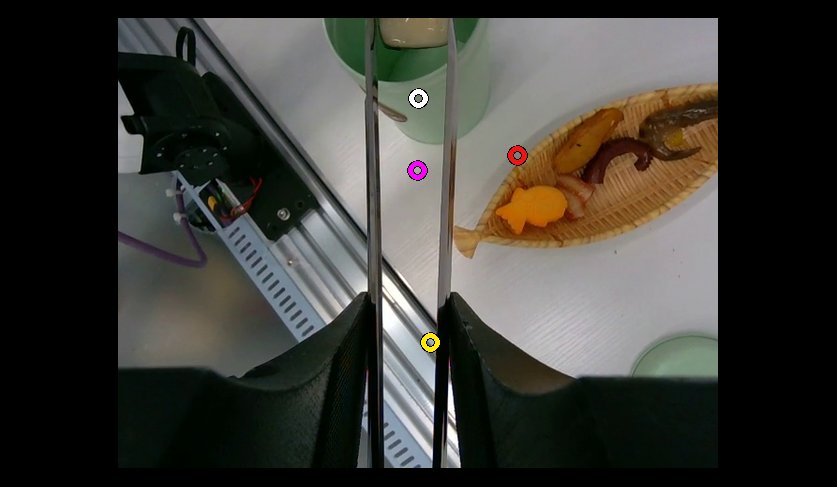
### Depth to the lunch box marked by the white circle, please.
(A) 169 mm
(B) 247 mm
B

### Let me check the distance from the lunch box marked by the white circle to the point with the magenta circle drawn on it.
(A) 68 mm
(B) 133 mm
B

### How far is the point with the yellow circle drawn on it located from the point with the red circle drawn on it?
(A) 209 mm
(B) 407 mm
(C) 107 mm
A

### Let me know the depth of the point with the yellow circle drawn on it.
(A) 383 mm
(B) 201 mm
A

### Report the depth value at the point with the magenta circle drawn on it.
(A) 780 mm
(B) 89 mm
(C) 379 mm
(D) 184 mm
C

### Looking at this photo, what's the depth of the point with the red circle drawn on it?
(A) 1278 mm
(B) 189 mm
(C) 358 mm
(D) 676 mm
C

